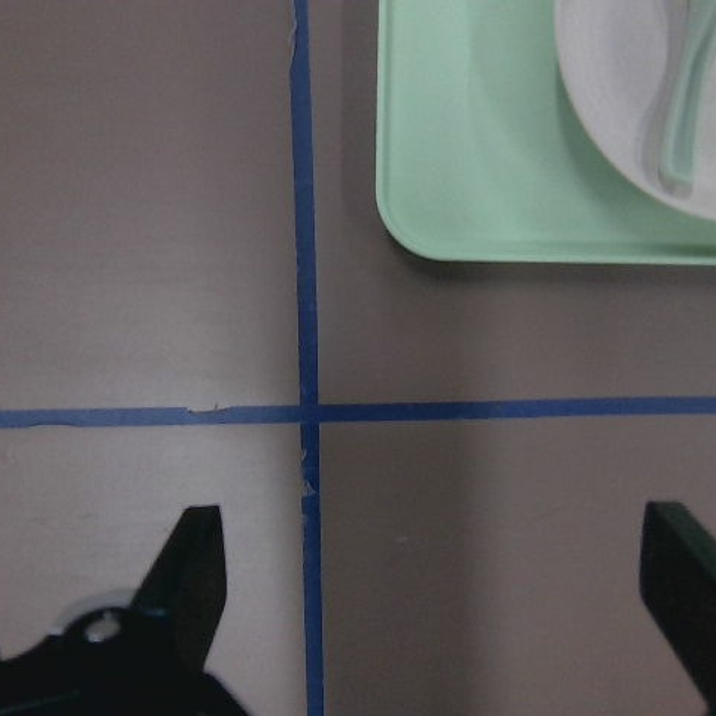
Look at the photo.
Question: How much must you move, and which ways, to put your fingers on the plate at x=609, y=73?
Answer: Travel 9.6 centimetres right, 13.6 centimetres up and 21.7 centimetres forward.

